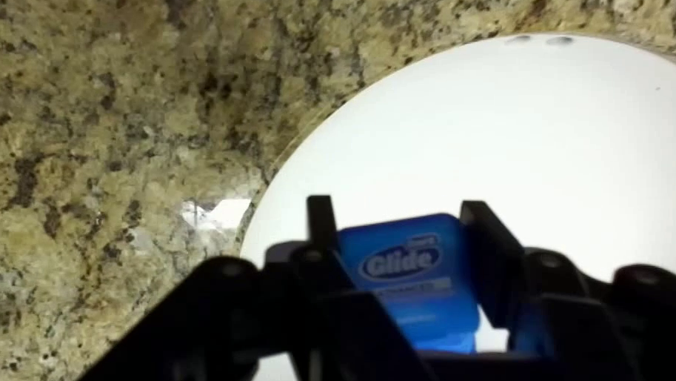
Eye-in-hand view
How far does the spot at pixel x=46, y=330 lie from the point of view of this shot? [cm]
31.1 centimeters
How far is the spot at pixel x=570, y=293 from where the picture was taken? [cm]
11.7 centimeters
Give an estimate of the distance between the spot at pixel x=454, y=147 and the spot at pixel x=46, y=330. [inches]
10.5 inches
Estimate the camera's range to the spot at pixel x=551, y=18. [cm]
33.8 centimeters
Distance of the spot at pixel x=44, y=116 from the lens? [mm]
287 millimeters
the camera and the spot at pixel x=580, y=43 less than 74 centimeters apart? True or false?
true
